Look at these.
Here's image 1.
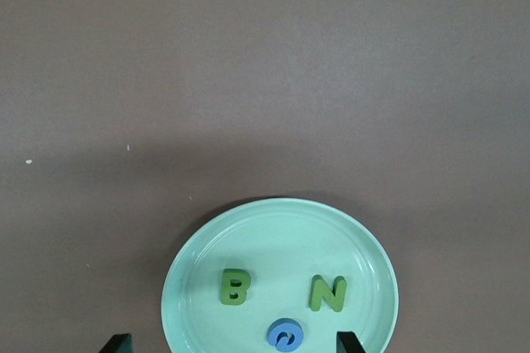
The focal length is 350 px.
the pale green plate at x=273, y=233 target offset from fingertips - 2.6 cm right, 2.7 cm up, 13.2 cm forward
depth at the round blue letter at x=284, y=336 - 31.0 cm
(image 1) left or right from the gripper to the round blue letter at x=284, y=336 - right
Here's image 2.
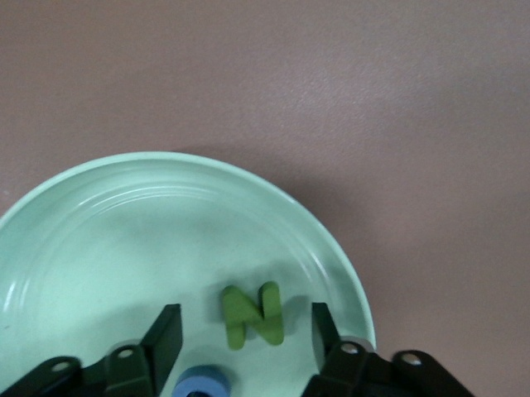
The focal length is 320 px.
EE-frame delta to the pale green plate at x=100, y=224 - 7.4 cm left, 4.7 cm up, 0.5 cm forward
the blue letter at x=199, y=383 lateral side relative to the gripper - left
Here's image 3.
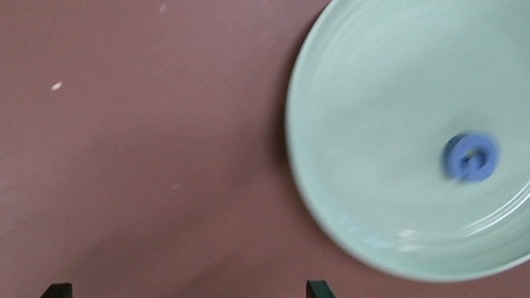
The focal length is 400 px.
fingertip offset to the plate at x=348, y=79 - 9.3 cm right, 8.9 cm up, 9.1 cm forward
